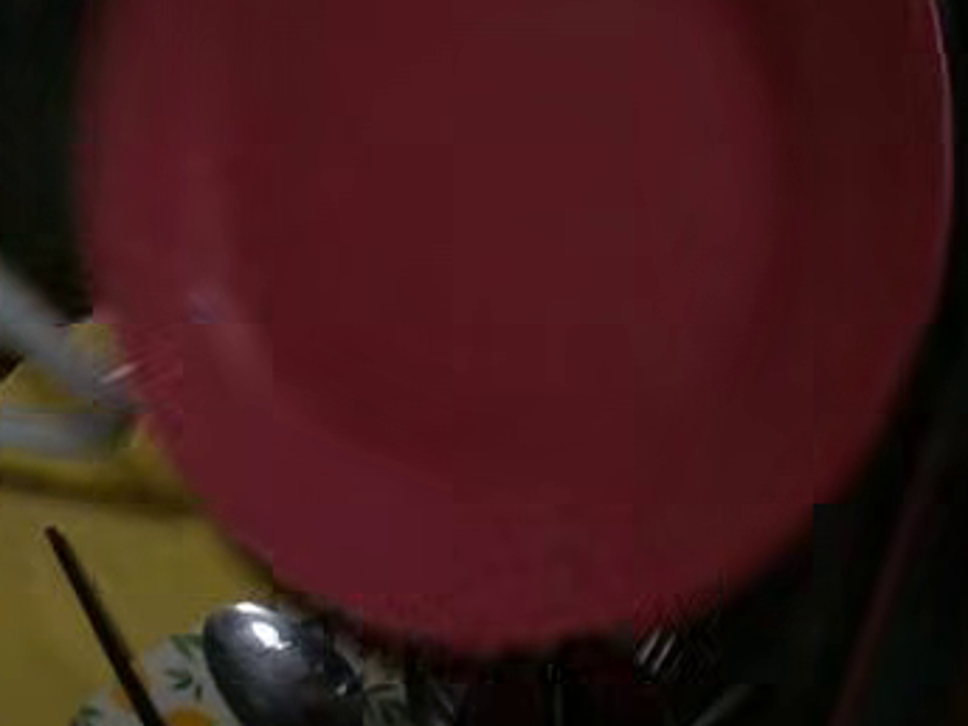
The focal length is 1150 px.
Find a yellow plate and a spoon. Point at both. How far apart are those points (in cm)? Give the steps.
Yellow plate: at (18, 657), depth ≈ 39.9 cm
Spoon: at (294, 690), depth ≈ 38.2 cm
Difference in the image plane ≈ 10.0 cm
Depth difference = 39.9 - 38.2 = 1.7 cm
Total distance = √(difference in the image plane² + depth difference²) = √(10.0² + 1.7²) = 10.1 cm
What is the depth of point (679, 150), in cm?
24.7
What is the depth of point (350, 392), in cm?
27.6
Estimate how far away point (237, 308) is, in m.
0.277
